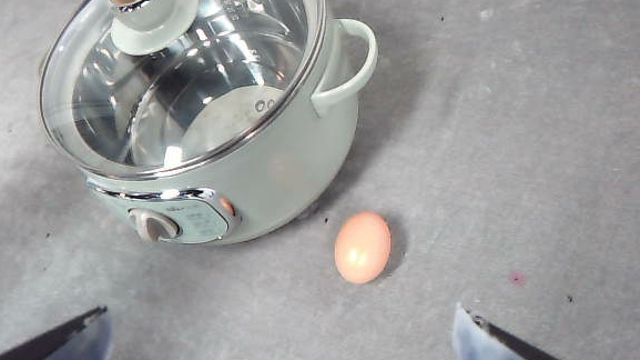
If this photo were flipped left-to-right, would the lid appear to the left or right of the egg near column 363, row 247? Right.
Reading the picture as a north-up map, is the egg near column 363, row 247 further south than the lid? Yes.
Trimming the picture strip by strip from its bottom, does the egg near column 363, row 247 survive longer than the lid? No.
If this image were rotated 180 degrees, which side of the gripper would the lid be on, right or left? Right.
